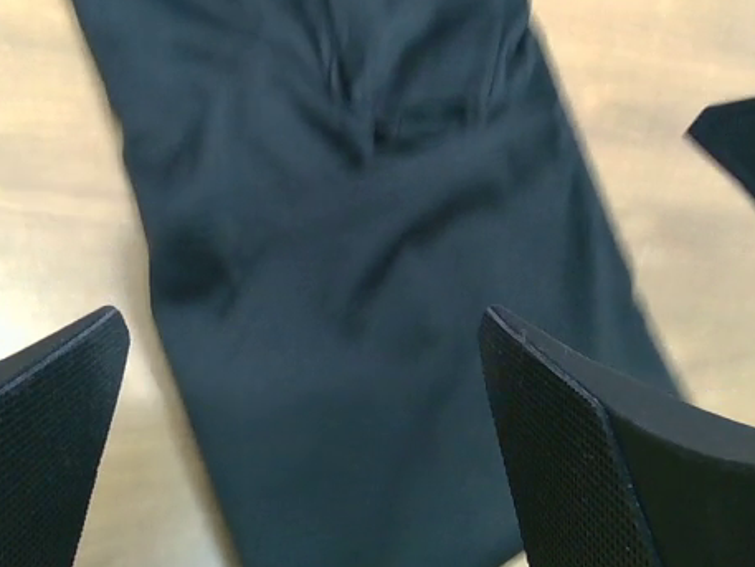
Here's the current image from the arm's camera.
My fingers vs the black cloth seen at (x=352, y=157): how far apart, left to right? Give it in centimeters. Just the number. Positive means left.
-2
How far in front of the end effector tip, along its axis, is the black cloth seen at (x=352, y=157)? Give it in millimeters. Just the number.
139
